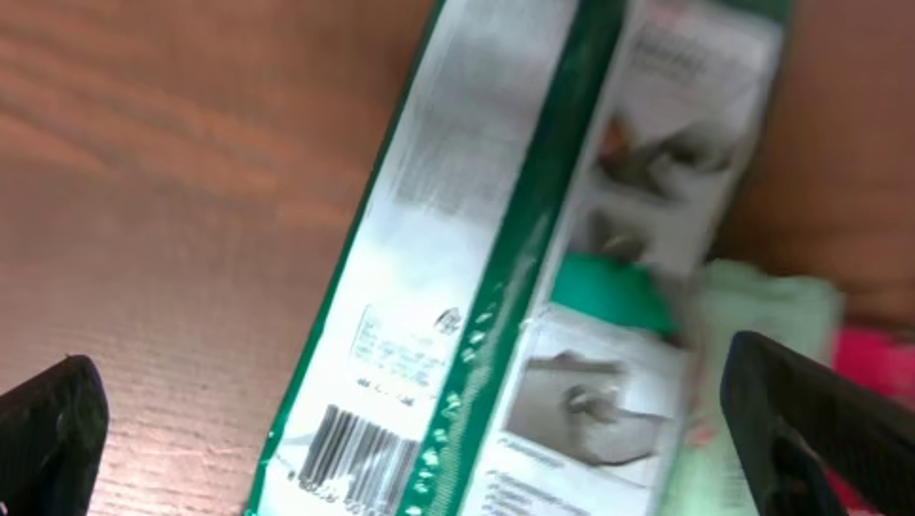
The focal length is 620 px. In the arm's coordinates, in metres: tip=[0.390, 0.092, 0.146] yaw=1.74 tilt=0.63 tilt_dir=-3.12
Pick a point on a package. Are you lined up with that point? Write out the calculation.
Package: at (485, 405)
Going straight down, the gripper lands at: (362, 342)
Offset right in the picture ≈ 0.044 m
Offset up in the picture ≈ -0.021 m
Picture right, in the arm's axes = (cos(yaw), sin(yaw)) = (cos(1.74), sin(1.74)) = (-0.168, 0.986)
Picture up, in the arm's axes = (-sin(yaw), cos(yaw)) = (-0.986, -0.168)
Move = offset right * picture right + offset up * picture up = 0.044 * (-0.168, 0.986) + (-0.021) * (-0.986, -0.168) = (0.013, 0.047) m
New position = tip + move = (0.390, 0.092) + (0.013, 0.047) = (0.403, 0.139) m
Distance to move = sqrt(0.013^2 + 0.047^2) = 0.049 m
Lined up (within 0.02 m)? 0.049 >= 0.02, so no
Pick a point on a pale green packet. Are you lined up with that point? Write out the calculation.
Pale green packet: at (785, 308)
Going straight down, the gripper lands at: (362, 342)
Offset right in the picture ≈ 0.159 m
Offset up in the picture ≈ 0.012 m
Picture right, in the arm's axes = (cos(yaw), sin(yaw)) = (cos(1.74), sin(1.74)) = (-0.168, 0.986)
Picture up, in the arm's axes = (-sin(yaw), cos(yaw)) = (-0.986, -0.168)
Move = offset right * picture right + offset up * picture up = 0.159 * (-0.168, 0.986) + 0.012 * (-0.986, -0.168) = (-0.039, 0.155) m
New position = tip + move = (0.390, 0.092) + (-0.039, 0.155) = (0.351, 0.247) m
Distance to move = sqrt((-0.039)^2 + 0.155^2) = 0.160 m
Lined up (within 0.02 m)? 0.160 >= 0.02, so no
